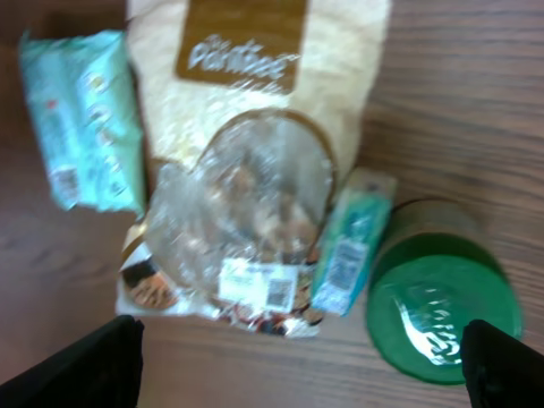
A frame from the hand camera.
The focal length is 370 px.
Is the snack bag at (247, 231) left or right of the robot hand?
Left.
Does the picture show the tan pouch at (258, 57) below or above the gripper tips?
In the picture, the tan pouch at (258, 57) is above the gripper tips.
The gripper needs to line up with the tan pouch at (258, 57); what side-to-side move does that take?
Left 1 inch.
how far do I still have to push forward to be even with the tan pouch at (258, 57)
Around 6 inches.
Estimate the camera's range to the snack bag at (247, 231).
Around 9 inches.
